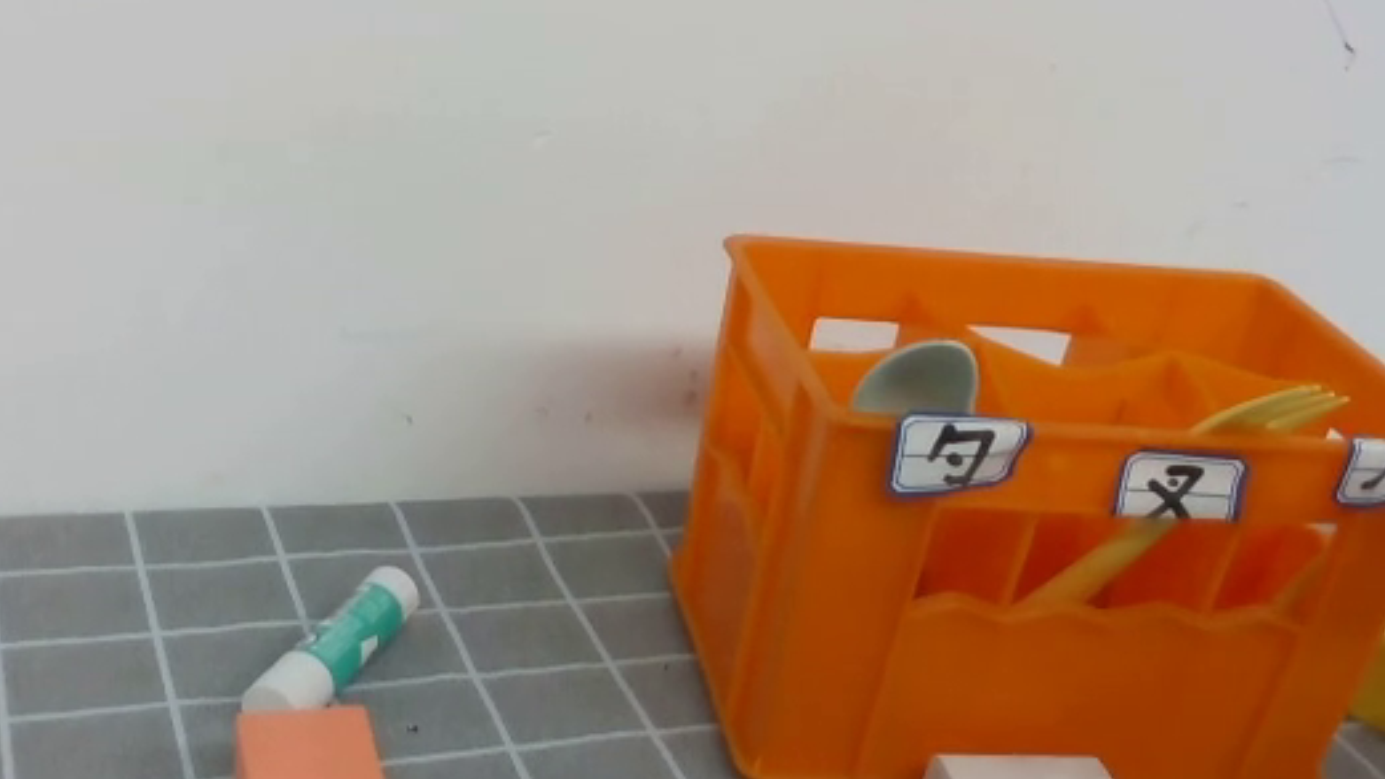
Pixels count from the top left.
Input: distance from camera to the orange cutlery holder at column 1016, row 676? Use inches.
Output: 19.5 in.
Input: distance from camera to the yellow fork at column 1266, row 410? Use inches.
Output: 18.2 in.
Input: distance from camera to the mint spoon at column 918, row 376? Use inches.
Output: 17.6 in.
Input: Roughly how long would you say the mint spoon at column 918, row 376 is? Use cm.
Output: 3.2 cm.
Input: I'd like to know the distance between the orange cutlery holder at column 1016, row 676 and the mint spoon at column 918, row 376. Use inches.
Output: 4.1 in.
